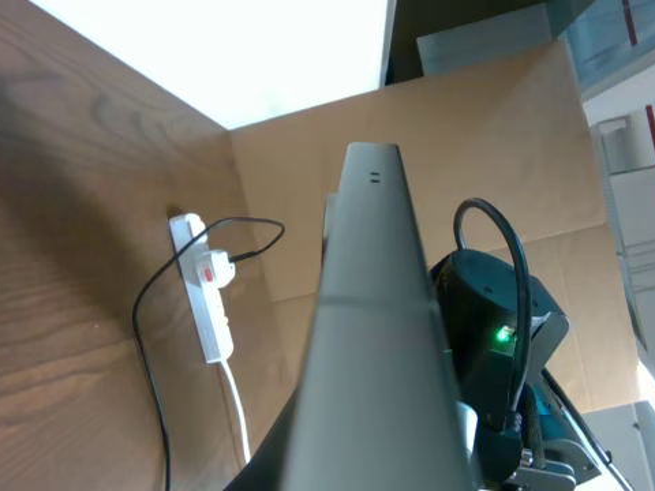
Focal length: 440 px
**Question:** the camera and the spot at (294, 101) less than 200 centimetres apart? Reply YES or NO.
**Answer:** YES.

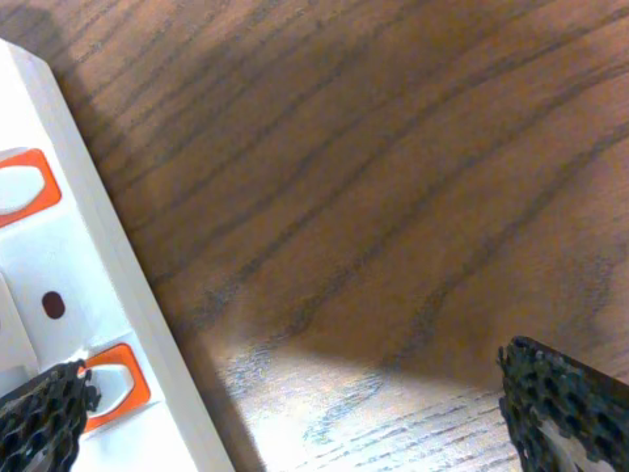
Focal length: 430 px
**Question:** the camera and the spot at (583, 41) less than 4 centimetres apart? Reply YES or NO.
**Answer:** NO.

